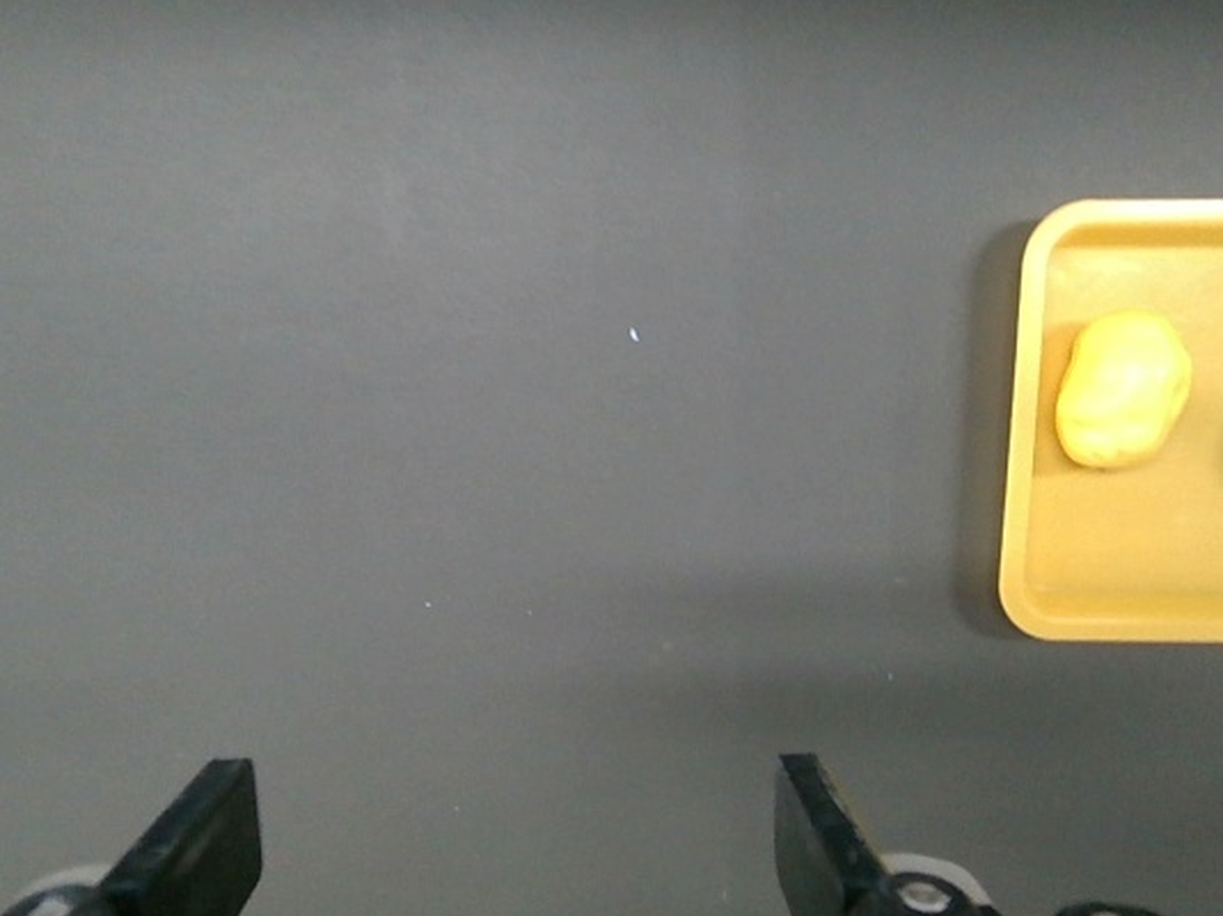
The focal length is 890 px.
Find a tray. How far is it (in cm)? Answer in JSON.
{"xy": [1176, 548], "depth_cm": 55.9}
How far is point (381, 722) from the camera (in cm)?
59.9
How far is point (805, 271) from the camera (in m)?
0.55
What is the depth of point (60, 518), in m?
0.59
